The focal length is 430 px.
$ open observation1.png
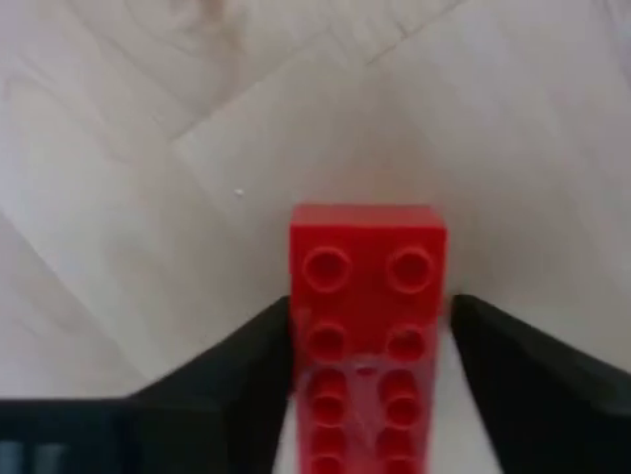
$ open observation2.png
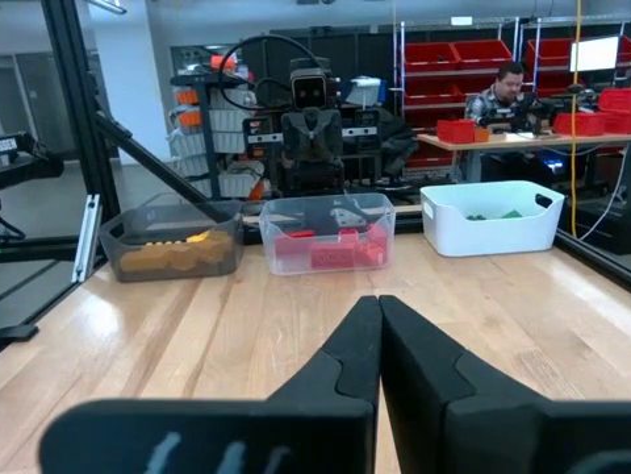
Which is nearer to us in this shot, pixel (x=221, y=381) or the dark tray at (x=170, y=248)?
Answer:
Pixel (x=221, y=381)
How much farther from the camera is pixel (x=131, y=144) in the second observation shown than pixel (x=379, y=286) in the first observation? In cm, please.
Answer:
58.7 cm
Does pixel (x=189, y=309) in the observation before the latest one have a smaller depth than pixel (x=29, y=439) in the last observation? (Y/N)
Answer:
Y
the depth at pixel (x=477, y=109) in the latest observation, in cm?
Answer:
267.6 cm
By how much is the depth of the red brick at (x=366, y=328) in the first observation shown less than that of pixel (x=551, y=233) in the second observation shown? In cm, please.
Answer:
50.6 cm
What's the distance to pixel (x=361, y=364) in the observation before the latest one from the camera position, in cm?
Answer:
8.7 cm
